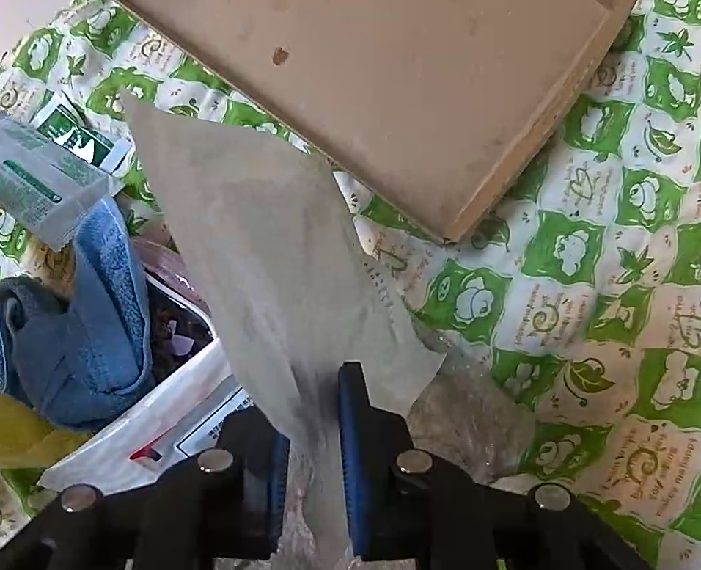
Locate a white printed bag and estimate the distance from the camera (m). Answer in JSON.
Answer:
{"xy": [144, 435], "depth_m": 0.168}

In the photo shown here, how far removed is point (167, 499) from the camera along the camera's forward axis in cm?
6.6

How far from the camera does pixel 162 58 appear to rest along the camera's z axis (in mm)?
237

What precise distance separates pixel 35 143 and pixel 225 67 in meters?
0.130

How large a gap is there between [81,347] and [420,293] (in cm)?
16.6

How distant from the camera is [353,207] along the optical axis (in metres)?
0.226

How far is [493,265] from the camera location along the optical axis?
0.222 metres

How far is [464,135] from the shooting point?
0.222 meters

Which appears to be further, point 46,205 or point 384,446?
point 46,205

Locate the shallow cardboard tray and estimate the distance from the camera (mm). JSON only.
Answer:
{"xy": [392, 17], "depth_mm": 225}

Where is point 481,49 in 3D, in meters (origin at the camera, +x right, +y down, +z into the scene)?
(0.075, -0.129, 0.220)

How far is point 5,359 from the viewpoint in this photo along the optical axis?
199mm

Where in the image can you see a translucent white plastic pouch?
(261, 230)

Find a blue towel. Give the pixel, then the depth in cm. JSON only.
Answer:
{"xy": [84, 334], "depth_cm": 18.4}

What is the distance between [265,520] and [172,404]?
118 mm

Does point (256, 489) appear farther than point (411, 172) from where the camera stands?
No

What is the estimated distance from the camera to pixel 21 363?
0.181m

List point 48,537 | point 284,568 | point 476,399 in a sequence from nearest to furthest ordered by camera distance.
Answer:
point 48,537 → point 284,568 → point 476,399

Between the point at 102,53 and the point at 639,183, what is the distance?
0.338 meters

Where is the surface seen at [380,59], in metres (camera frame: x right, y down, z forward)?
(0.018, -0.123, 0.226)

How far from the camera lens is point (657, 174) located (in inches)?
7.94
